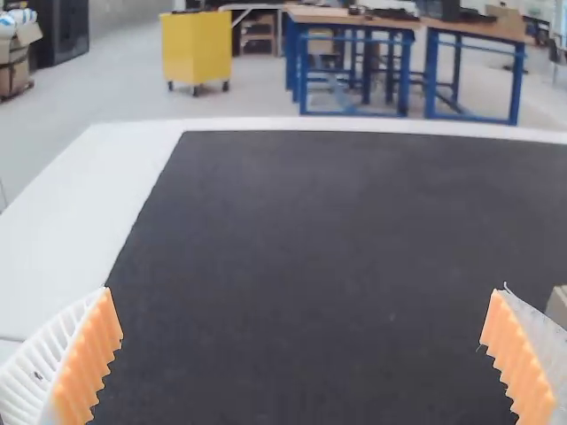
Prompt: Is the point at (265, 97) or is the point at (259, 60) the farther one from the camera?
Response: Between the point at (265, 97) and the point at (259, 60), the one lying at greater depth is the point at (259, 60).

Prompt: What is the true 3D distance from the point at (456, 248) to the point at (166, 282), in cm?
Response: The distance from the point at (456, 248) to the point at (166, 282) is 33.4cm.

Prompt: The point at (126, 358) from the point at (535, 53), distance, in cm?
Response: Going straight from the point at (126, 358) to the point at (535, 53) covers 782.2cm.

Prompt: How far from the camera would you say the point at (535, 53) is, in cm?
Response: From the viewpoint of this photo, the point at (535, 53) is 658.6cm away.

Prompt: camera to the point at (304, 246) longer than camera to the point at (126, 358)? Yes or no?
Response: yes

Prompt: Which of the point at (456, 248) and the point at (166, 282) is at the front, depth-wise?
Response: Out of the point at (456, 248) and the point at (166, 282), closest to the camera is the point at (166, 282).

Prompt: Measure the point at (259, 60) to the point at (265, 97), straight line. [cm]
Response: The vector from the point at (259, 60) to the point at (265, 97) has a length of 214.5cm.

